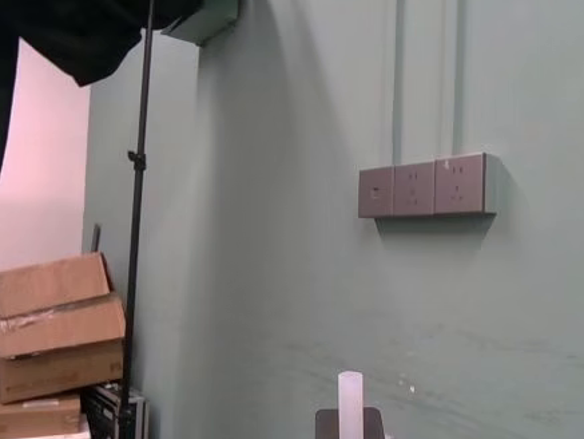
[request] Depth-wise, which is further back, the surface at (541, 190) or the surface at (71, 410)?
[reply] surface at (71, 410)
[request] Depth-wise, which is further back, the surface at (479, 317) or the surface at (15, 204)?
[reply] surface at (15, 204)
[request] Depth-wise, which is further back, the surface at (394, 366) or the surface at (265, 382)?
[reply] surface at (265, 382)
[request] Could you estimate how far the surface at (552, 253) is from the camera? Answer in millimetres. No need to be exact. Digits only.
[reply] 686
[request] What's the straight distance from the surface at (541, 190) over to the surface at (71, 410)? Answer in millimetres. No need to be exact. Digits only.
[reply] 1546
